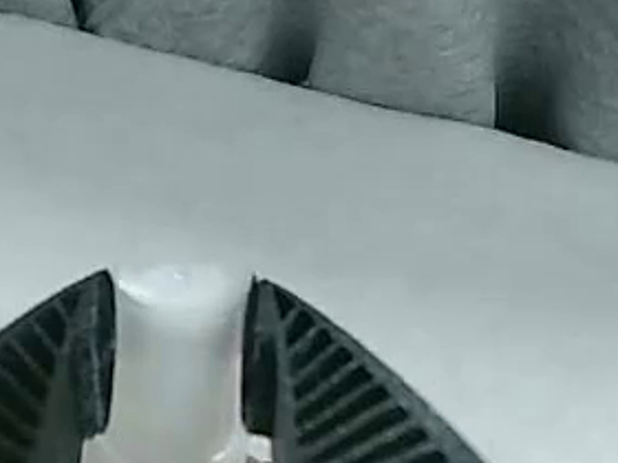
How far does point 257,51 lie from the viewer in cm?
43.9

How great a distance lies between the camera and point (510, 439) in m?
0.333

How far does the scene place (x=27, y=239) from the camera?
1.195ft

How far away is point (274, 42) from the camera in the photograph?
0.432 meters

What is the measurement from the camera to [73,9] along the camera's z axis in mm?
449

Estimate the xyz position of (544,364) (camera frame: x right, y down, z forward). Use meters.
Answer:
(0.078, 0.044, 0.355)

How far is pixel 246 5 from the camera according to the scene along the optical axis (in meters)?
0.411

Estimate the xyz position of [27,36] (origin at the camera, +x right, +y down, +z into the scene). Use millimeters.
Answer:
(-129, -90, 446)

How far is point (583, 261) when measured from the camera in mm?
389

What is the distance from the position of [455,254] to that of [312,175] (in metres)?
0.064

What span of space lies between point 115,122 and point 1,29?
0.084 meters

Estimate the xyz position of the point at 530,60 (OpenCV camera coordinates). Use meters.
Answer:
(0.089, -0.070, 0.418)

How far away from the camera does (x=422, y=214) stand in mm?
398

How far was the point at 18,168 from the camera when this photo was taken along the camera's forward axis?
1.277ft

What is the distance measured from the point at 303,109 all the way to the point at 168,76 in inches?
2.42

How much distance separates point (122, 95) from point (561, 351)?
20.2 cm

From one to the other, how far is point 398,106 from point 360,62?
0.096 ft

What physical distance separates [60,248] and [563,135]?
0.218 metres
